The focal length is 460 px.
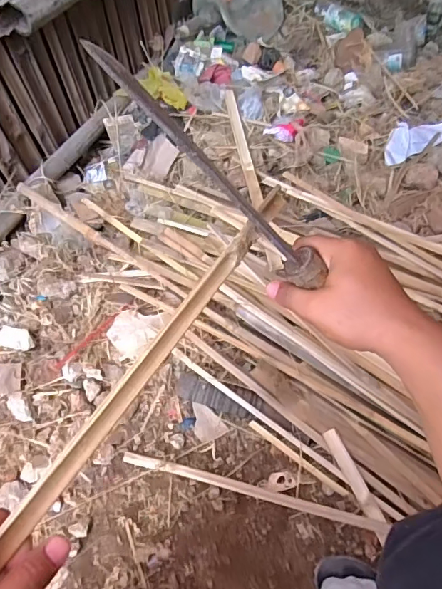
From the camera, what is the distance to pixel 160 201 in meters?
0.969

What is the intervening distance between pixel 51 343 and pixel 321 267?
1.991 feet

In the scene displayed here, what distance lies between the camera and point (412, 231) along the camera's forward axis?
0.925m

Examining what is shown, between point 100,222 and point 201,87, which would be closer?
point 100,222

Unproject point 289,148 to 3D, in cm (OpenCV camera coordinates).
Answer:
(15.6, -33.5, 103.5)

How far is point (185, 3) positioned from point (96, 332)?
98.8 centimetres

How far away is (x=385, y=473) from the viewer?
0.689 metres

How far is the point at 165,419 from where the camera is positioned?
79.1cm

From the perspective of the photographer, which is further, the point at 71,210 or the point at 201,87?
the point at 201,87

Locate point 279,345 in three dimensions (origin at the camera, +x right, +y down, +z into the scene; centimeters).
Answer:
(9.8, 8.6, 77.0)

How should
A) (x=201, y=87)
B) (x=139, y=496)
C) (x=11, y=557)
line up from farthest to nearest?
1. (x=201, y=87)
2. (x=139, y=496)
3. (x=11, y=557)

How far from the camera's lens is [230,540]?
0.700m

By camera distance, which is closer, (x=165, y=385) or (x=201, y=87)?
(x=165, y=385)

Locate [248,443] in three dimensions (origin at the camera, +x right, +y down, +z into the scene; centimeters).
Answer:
(4.6, 24.8, 76.9)

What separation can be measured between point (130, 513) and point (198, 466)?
0.124m

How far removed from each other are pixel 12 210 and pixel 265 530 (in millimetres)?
748

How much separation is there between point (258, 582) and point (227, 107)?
0.984 m

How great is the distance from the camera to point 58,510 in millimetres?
721

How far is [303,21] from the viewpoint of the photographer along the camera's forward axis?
4.143 feet

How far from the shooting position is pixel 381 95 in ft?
3.714

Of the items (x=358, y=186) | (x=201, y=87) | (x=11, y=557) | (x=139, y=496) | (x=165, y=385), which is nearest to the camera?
(x=11, y=557)

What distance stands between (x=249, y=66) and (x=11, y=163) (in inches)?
26.05

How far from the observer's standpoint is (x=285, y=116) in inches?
42.56
